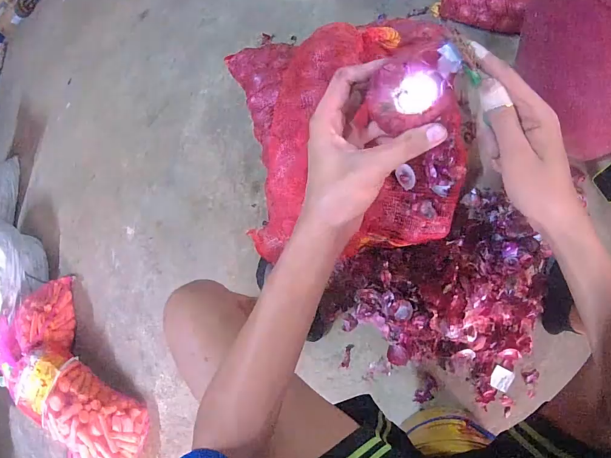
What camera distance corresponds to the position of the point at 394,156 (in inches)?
11.04

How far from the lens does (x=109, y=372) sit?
1.047 metres

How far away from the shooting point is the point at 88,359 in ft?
3.553

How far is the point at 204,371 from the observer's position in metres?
0.368

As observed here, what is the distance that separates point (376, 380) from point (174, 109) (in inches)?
39.07

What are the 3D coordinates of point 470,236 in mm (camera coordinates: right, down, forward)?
(350, 11, 746)

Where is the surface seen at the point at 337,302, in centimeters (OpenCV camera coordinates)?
(7.2, 16.8, 84.6)

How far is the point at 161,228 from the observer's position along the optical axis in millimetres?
1063

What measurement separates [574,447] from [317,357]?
627 millimetres

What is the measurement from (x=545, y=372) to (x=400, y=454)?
1.556ft

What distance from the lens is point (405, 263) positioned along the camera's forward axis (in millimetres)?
760

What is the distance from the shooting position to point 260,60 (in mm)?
837

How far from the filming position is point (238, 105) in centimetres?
103.8

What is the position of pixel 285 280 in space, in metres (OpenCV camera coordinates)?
(-0.016, 0.041, 0.301)

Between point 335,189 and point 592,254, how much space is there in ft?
0.688

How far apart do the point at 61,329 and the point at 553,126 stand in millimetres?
1297

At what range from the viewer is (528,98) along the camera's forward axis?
23.5cm

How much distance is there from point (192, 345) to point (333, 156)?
0.239 metres

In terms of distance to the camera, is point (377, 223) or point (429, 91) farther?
point (377, 223)
